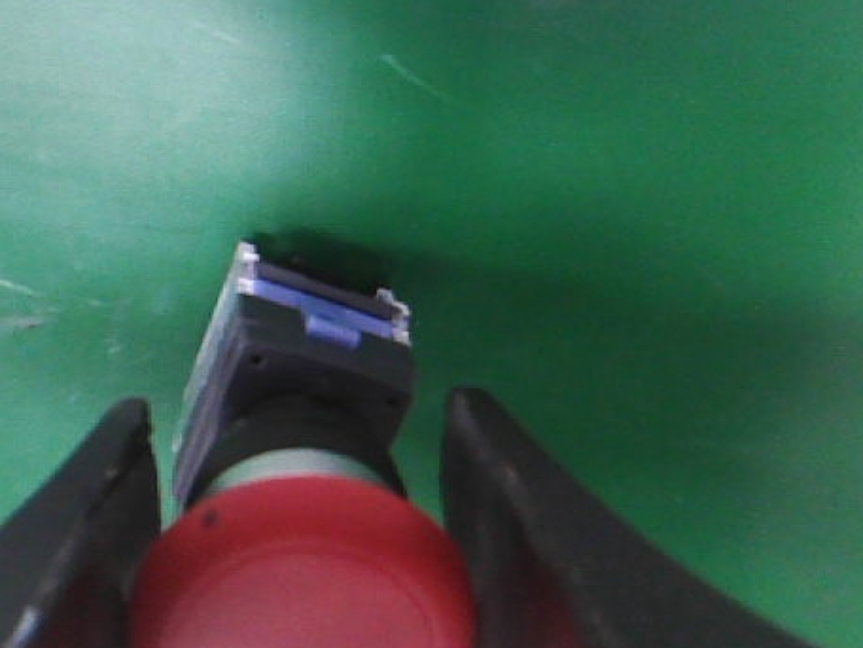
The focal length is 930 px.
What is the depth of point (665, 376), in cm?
17.4
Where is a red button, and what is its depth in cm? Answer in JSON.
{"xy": [294, 582], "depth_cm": 8.5}
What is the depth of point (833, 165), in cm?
16.2
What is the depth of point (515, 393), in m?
0.177
